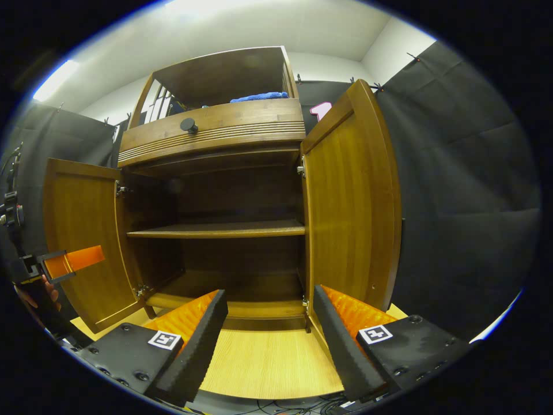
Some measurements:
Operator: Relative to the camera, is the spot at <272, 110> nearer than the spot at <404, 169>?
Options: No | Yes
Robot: Yes
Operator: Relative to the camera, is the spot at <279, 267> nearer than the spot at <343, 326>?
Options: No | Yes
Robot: No
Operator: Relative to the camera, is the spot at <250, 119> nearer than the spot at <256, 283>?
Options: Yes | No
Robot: Yes
